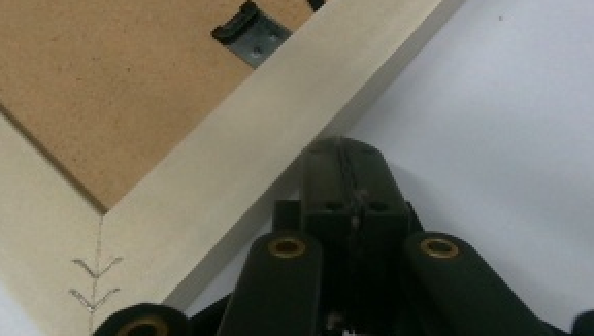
Identify whichever of the spot at pixel (590,256) and the spot at pixel (483,17) lies farther from the camera. Tell me briefly.
Answer: The spot at pixel (483,17) is farther.
Looking at this photo, what's the depth of the spot at pixel (421,326)? No need to be exact. Tell me briefly.
Answer: About 69 mm.
Estimate the distance that separates the spot at pixel (46,135) and the spot at pixel (40,118). No need to be exact. Tell me briefly.
Answer: Around 9 mm, point to point.
Between the spot at pixel (36,170) and the spot at pixel (590,256), what's the distance? No need to be exact. Tell me briefly.
Answer: Somewhere around 141 mm.
